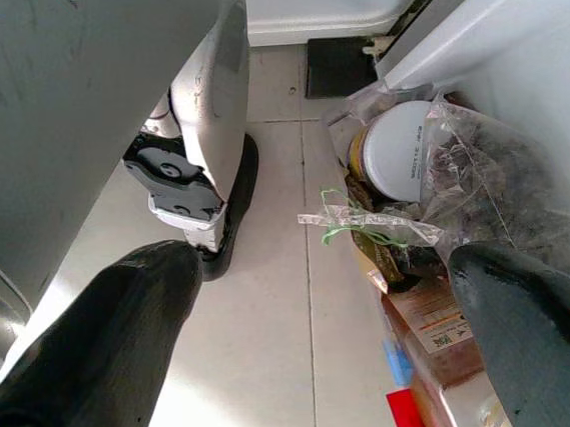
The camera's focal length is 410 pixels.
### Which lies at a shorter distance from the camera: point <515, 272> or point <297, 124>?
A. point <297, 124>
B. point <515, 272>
B

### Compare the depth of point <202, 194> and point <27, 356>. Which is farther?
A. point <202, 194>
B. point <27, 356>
A

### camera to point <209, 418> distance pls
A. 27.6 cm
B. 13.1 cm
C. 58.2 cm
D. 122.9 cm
C

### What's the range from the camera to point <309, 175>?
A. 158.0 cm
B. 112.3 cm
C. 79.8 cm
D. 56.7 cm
D

